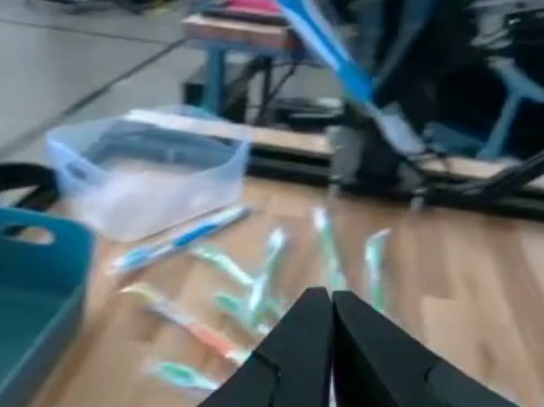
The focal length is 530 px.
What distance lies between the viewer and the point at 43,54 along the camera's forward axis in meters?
4.321

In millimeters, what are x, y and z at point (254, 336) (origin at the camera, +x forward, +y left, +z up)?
(437, 15, -112)

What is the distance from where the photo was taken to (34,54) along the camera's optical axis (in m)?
4.298

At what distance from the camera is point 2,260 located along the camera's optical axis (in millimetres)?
444

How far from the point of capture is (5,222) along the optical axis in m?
0.433

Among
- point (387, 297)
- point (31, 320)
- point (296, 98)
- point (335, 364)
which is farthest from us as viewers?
point (296, 98)

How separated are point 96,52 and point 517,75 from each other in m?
3.680

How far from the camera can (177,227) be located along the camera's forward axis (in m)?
0.581

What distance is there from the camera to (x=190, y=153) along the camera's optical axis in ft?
2.356

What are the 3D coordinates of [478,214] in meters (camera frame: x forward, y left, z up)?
(0.675, -0.267, -0.015)

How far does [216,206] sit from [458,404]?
0.570 m

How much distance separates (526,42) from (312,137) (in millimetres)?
529

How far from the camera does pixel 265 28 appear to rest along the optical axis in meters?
1.703

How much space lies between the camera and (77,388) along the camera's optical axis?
376 millimetres

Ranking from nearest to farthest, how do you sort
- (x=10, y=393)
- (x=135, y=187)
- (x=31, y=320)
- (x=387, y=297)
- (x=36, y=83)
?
1. (x=10, y=393)
2. (x=31, y=320)
3. (x=387, y=297)
4. (x=135, y=187)
5. (x=36, y=83)

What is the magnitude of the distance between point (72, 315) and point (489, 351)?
0.347 metres

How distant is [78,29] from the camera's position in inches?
203.61

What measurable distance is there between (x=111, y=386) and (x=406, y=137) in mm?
277

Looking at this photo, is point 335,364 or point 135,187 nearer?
point 335,364

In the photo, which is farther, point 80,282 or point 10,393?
point 80,282

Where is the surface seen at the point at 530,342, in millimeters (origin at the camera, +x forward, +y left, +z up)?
(462, -233, -126)

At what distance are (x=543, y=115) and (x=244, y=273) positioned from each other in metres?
1.701

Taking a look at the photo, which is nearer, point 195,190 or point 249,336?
point 249,336
